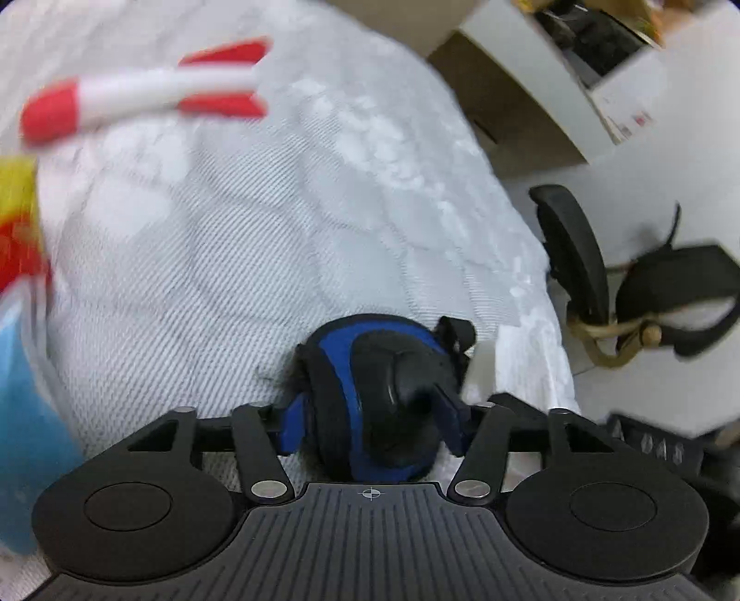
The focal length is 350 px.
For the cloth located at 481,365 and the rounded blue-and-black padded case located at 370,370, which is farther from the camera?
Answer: The cloth
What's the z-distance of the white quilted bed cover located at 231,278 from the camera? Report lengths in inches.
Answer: Roughly 6.2 inches
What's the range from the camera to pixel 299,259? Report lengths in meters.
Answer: Roughly 0.188 meters
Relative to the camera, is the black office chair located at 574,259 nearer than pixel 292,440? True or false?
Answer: False
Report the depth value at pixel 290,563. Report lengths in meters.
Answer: Roughly 0.042 meters
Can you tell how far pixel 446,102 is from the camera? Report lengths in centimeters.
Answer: Roughly 49.4 centimeters
